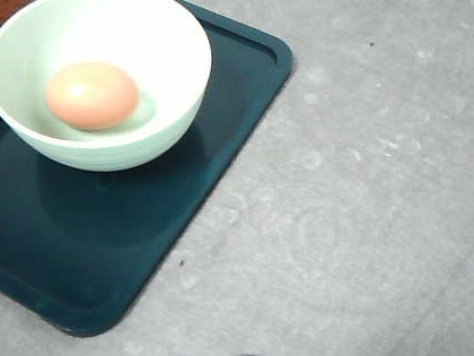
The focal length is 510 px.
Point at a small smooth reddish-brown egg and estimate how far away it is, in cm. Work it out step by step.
Position in the image: (93, 95)
Edge pixels: (45, 99), (137, 92)
Size in pixels = √((137 − 45)² + (99 − 92)²) = 92 px
Real size ≈ 5.8 cm
Depth = focal length × real size / size in pixels = 510 × 5.8 / 92 = 32.2 cm
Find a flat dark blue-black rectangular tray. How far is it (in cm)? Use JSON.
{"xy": [93, 236], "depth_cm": 31.6}
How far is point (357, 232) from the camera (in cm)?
32.6
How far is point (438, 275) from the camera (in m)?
0.313
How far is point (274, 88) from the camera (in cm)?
37.1
